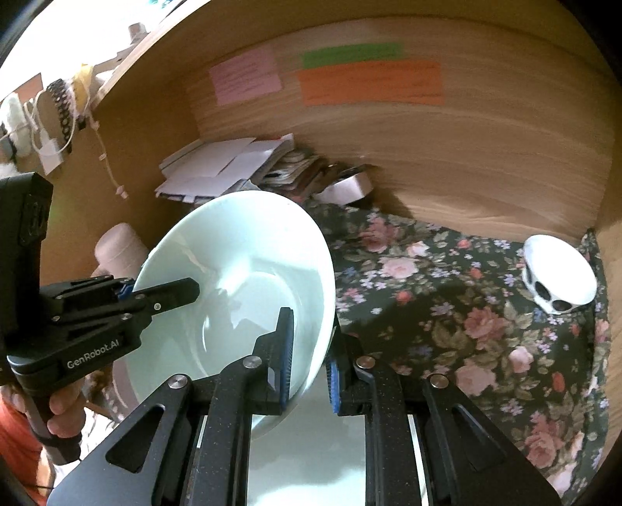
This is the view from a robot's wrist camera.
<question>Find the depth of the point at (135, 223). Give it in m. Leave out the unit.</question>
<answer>0.342</answer>
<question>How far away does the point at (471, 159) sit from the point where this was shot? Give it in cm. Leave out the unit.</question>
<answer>25.1</answer>
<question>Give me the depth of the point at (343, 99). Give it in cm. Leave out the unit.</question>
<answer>28.3</answer>
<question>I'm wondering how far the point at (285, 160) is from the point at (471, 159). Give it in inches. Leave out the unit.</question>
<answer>10.7</answer>
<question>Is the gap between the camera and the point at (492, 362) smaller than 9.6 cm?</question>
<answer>No</answer>
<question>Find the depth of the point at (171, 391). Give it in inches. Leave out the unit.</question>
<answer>2.4</answer>
